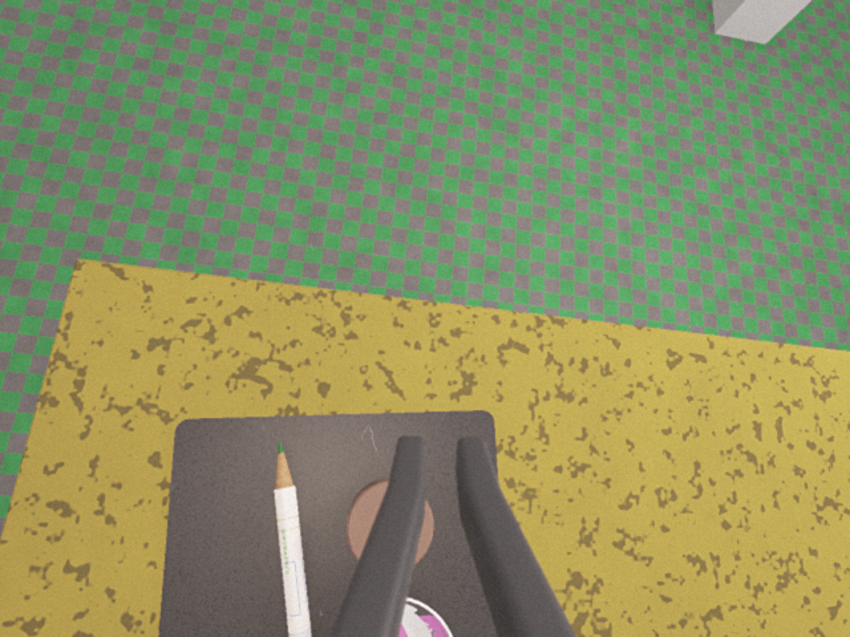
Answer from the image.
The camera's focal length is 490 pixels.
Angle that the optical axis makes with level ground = 74 degrees
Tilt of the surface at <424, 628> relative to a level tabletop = 44 degrees
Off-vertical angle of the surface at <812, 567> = 90 degrees
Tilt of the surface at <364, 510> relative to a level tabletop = 0 degrees
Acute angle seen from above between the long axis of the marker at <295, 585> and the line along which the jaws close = 79 degrees
